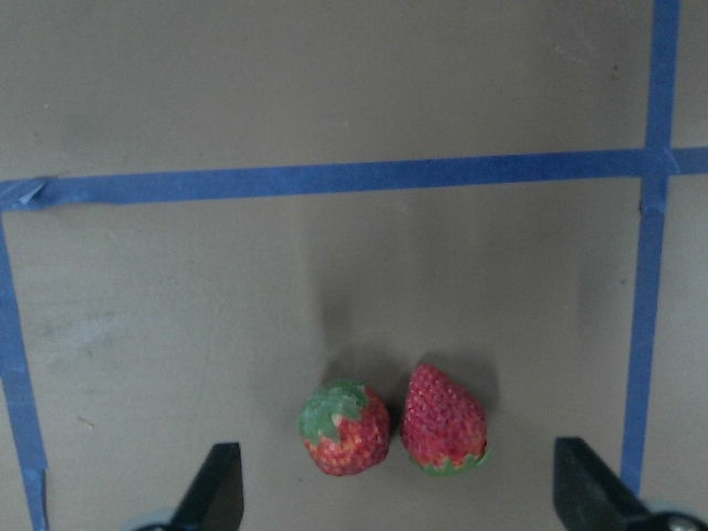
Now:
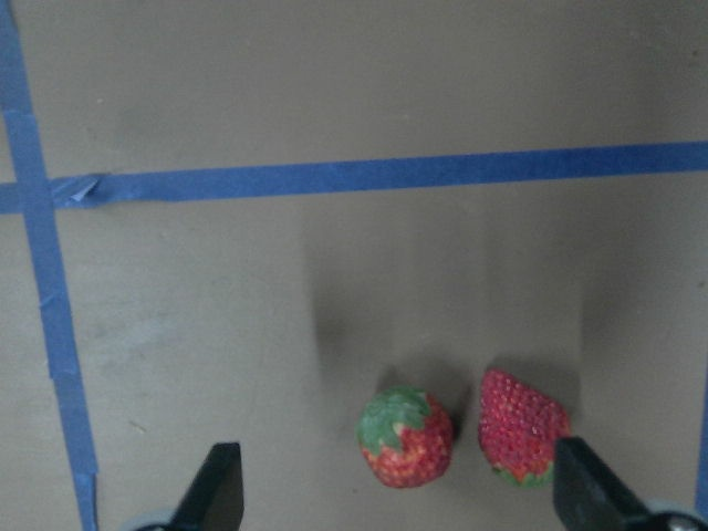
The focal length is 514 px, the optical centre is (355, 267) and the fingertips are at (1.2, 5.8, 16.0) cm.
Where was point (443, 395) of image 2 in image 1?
[381, 387]
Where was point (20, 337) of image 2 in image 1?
out of view
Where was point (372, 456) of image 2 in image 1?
[312, 446]
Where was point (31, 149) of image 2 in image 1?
out of view
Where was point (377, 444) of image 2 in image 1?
[316, 434]
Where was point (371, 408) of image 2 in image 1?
[312, 401]
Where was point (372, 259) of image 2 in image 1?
[314, 259]
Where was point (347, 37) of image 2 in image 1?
[291, 47]
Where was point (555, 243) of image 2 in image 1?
[487, 244]
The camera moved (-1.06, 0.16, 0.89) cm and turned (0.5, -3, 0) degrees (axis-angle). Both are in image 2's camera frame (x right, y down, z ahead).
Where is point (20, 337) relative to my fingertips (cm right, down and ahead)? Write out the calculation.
Match in image 1: out of view, so can't triangulate
Estimated depth ~ 17.7 cm
Right of the camera = (x - centre x) * depth / focal length = (20 - 355) * 17.7 / 514 = -11.5 cm
Down from the camera = (y - centre y) * depth / focal length = (337 - 267) * 17.7 / 514 = 2.4 cm
From the fingertips = (right, down, depth) - fingertips = (-11.5, 2.4, 17.7) - (1.2, 5.8, 16.0) = (-12.7, -3.4, 1.7) cm
Would closing now pinch that exact spot? no
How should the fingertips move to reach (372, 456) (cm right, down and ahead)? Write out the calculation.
Match in image 1: (312, 446)
Lens distortion: small
Corrected for the turn = (312, 446) rotated by (-0.5, 3, 0) degrees = (339, 450)
Shift in x = 339 - 372 = -33 px
Pixels from centre = 339 - 355 = -16 px
Depth = (focal length * move right - pixels from centre * move ahead) / shift = (514 * (-1.06) - (-16) * 0.89) / (-33) = (-544.84 - (-14.24)) / (-33) = -530.6 / (-33) = 16.1 cm
Right of the camera = (x - centre x) * depth / focal length = (372 - 355) * 16.1 / 514 = 0.5 cm
Down from the camera = (y - centre y) * depth / focal length = (456 - 267) * 16.1 / 514 = 5.9 cm
From the fingertips = (right, down, depth) - fingertips = (0.5, 5.9, 16.1) - (1.2, 5.8, 16.0) = (-0.7, 0.1, 0.1) cm
Would closing now pinch that exact spot? yes
